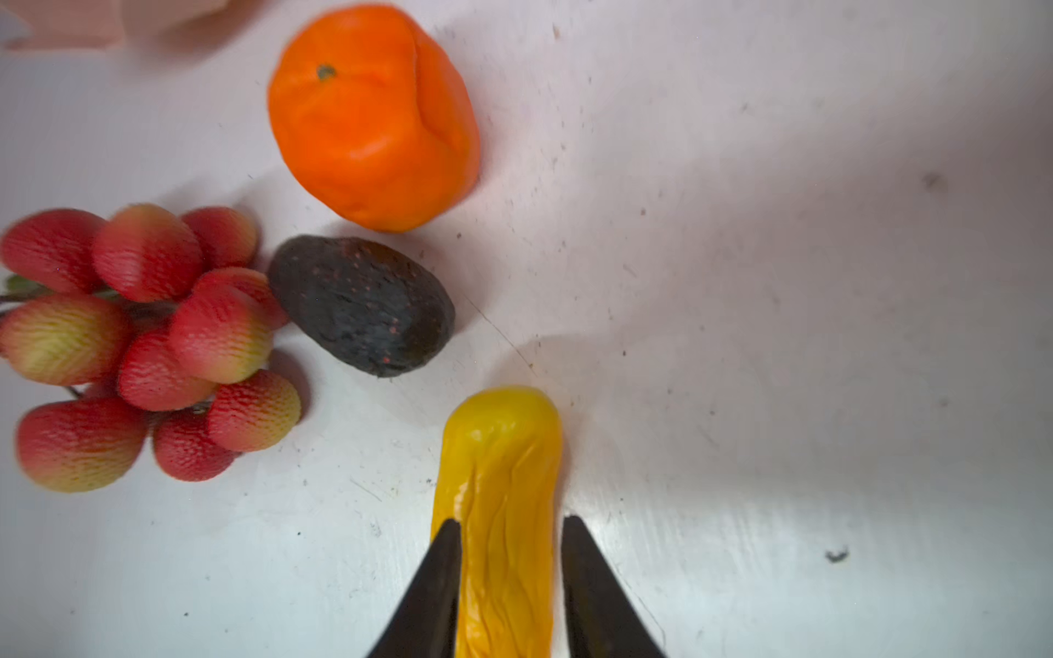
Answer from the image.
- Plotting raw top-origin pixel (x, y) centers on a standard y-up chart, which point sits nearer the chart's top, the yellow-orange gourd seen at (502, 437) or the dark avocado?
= the yellow-orange gourd
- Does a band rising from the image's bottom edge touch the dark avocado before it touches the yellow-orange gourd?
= no
